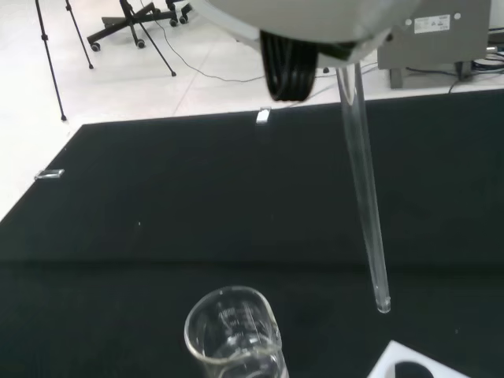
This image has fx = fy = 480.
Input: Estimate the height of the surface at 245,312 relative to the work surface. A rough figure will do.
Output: About 7 centimetres.
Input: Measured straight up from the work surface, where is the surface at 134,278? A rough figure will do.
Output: About 0 centimetres.
